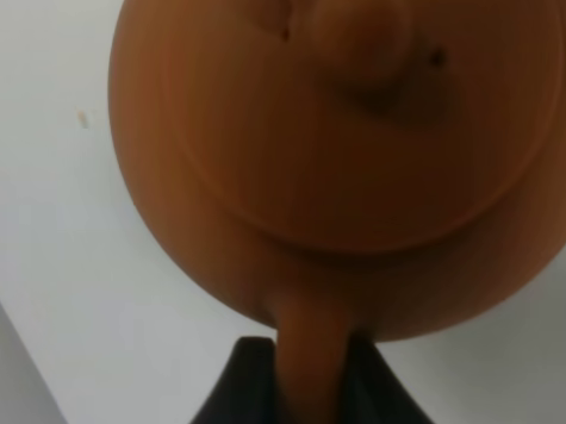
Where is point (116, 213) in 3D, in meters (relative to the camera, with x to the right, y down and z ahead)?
(-0.074, 0.001, 0.324)

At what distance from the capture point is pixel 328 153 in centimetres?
9.8

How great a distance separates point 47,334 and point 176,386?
9.7 cm

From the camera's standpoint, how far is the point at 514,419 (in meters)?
0.227

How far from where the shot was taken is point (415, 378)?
246 mm

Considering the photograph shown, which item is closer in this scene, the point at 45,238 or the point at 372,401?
the point at 372,401

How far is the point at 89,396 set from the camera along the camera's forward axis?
15.05 inches

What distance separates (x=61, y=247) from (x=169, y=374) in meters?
0.083

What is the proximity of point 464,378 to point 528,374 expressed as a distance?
22 millimetres

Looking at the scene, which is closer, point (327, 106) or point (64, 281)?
point (327, 106)

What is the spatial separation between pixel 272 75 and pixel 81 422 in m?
0.347

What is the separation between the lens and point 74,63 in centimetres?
31.1

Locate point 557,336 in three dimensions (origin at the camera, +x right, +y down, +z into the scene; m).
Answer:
(0.079, 0.036, 0.210)

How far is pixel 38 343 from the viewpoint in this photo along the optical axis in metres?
0.401

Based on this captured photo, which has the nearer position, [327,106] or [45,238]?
[327,106]

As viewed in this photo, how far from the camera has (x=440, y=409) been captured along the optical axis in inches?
9.59

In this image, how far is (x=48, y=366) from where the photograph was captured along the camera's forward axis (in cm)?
40.2
